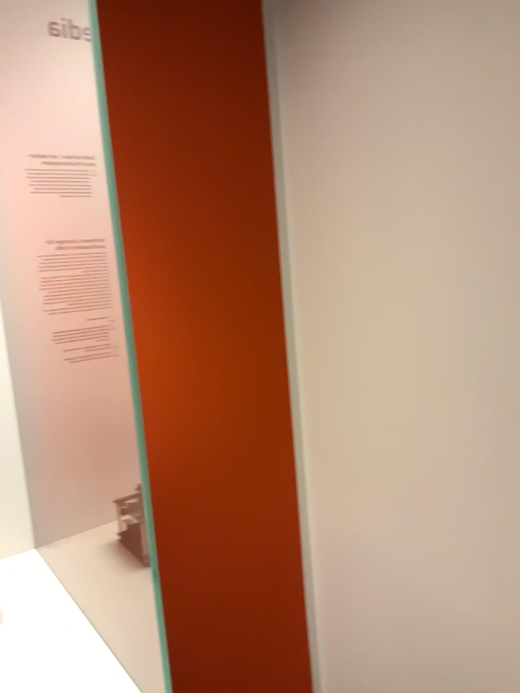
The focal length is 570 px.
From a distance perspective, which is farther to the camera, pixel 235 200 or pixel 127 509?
pixel 235 200

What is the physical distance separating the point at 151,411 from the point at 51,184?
50 centimetres

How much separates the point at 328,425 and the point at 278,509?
270 millimetres

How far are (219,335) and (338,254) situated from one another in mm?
334

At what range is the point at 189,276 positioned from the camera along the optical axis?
129cm

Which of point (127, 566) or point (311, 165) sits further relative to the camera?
point (311, 165)

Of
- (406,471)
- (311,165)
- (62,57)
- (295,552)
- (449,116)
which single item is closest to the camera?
(449,116)

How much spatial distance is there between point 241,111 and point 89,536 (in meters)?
1.00

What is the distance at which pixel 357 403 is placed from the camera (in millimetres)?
1316

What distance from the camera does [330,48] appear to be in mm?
1228

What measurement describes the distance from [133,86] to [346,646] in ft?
4.66

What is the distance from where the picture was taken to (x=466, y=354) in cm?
107

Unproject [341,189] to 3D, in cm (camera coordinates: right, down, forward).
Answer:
(18, -33, 126)

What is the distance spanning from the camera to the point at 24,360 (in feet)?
3.50

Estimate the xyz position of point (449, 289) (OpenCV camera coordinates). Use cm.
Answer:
(36, -9, 108)

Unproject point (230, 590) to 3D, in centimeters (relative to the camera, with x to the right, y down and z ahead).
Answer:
(-7, 62, 142)

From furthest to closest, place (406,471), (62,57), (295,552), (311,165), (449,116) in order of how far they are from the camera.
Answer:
1. (295,552)
2. (311,165)
3. (406,471)
4. (62,57)
5. (449,116)

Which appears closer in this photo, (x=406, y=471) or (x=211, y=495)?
(x=406, y=471)

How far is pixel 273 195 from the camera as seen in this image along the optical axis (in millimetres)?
1428

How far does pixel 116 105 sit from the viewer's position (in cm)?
117

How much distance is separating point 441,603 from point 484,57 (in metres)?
1.05

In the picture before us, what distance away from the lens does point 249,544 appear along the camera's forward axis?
144 cm

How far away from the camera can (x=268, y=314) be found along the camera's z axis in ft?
4.72
